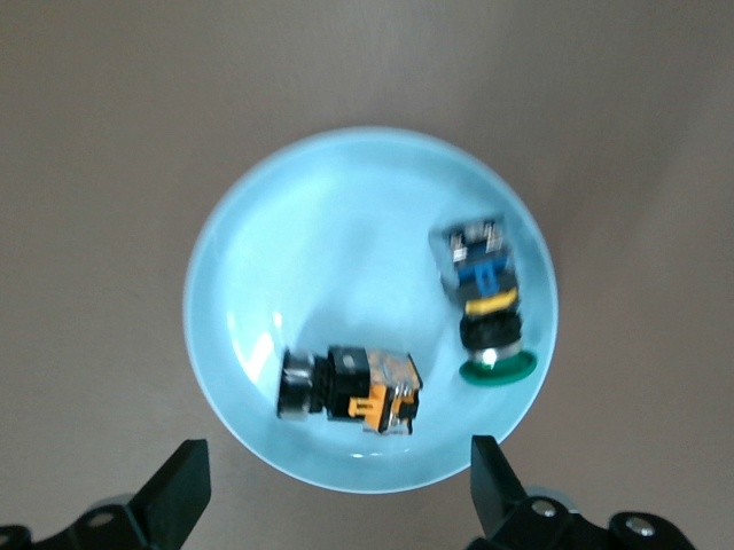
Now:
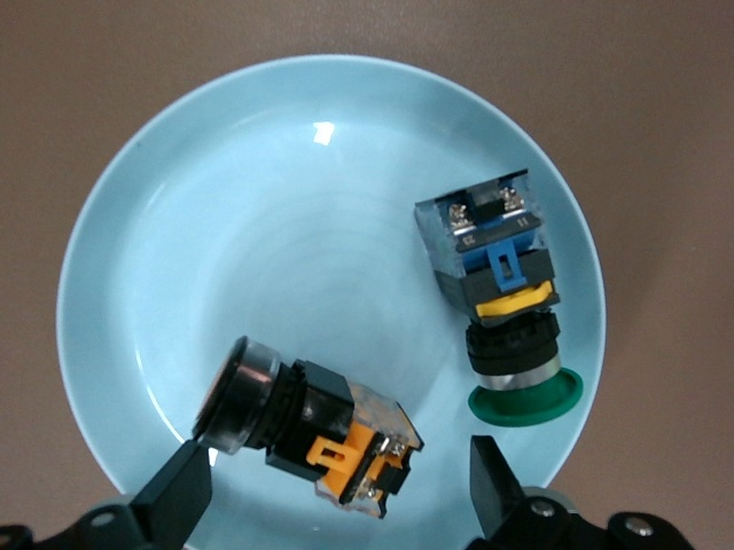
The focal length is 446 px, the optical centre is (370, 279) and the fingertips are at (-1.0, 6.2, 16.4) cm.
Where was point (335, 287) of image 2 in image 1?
[369, 284]
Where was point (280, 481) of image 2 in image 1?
[340, 424]
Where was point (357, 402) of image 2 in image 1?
[373, 368]
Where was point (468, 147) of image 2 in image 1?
[467, 192]
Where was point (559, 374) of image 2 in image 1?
[521, 353]
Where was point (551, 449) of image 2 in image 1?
[514, 407]
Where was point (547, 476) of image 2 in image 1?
[510, 424]
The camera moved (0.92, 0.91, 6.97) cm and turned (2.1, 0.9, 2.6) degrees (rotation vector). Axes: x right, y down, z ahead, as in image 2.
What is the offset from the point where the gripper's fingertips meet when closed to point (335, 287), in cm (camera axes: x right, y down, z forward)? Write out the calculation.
In image 1: (369, 284)
Lens distortion: small
Corrected for the turn = (369, 284) rotated by (-2.1, -0.9, -2.6) degrees = (363, 301)
Parallax in x = 363 − 335 = 28 px
Pixels from centre = 363 − 370 = -7 px
Depth = (focal length × move right − pixels from centre × move ahead) / parallax = (446 × 0.92 − (-7) × 6.97) / 28 = (410.32 − (-48.79)) / 28 = 459.11 / 28 = 16.4 cm
Right of the camera = (x − centre x) × depth / focal length = (335 − 370) × 16.4 / 446 = -1.3 cm
Down from the camera = (y − centre y) × depth / focal length = (287 − 279) × 16.4 / 446 = 0.3 cm
From the fingertips = (right, down, depth) − fingertips = (-1.3, 0.3, 16.4) − (-1.0, 6.2, 16.4) = (-0.3, -5.9, 0.0) cm
If I closed now, would that point be between the fingertips? no
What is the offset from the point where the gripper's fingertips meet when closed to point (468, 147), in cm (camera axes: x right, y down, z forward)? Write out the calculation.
In image 1: (467, 192)
Lens distortion: small
Corrected for the turn = (467, 192) rotated by (-2.1, -0.9, -2.6) degrees = (455, 205)
Parallax in y = 205 − 147 = 58 px
Pixels from centre = 205 − 279 = -74 px
Depth = (focal length × move down − pixels from centre × move ahead) / parallax = (446 × 0.91 − (-74) × 6.97) / 58 = (405.86 − (-515.78)) / 58 = 921.64 / 58 = 15.9 cm
Right of the camera = (x − centre x) × depth / focal length = (468 − 370) × 15.9 / 446 = 3.5 cm
Down from the camera = (y − centre y) × depth / focal length = (147 − 279) × 15.9 / 446 = -4.7 cm
From the fingertips = (right, down, depth) − fingertips = (3.5, -4.7, 15.9) − (-1.0, 6.2, 16.4) = (4.5, -10.9, -0.5) cm
If I closed now, would that point be between the fingertips? no
